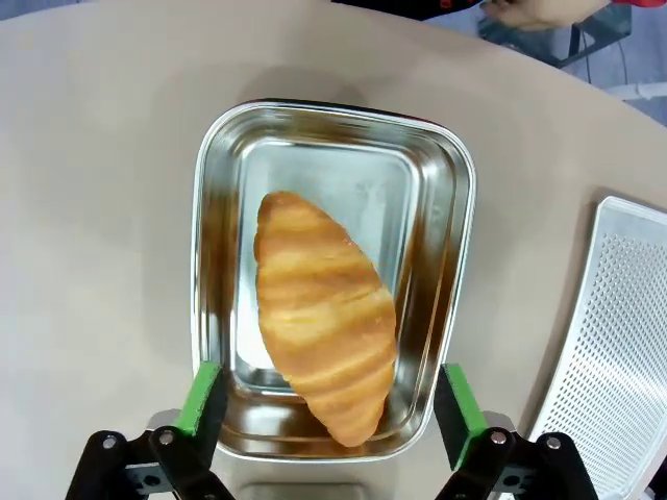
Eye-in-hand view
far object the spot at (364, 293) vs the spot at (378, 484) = spot at (378, 484)
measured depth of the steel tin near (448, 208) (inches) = 7
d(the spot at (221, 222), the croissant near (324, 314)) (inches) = 3
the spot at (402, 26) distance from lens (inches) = 8
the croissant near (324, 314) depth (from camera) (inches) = 7
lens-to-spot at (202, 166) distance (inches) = 6
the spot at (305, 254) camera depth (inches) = 7
